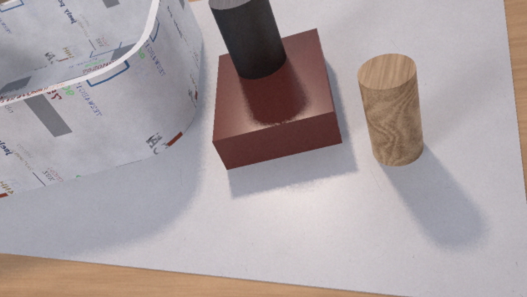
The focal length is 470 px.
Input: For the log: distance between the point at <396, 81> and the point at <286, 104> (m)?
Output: 0.095
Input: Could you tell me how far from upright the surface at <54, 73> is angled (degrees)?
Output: 90
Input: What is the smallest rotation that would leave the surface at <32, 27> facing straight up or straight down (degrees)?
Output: 90
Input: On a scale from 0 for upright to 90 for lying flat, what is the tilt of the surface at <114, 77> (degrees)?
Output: 0
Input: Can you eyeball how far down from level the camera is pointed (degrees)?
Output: 42
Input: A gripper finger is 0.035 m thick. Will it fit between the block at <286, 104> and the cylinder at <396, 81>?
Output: no
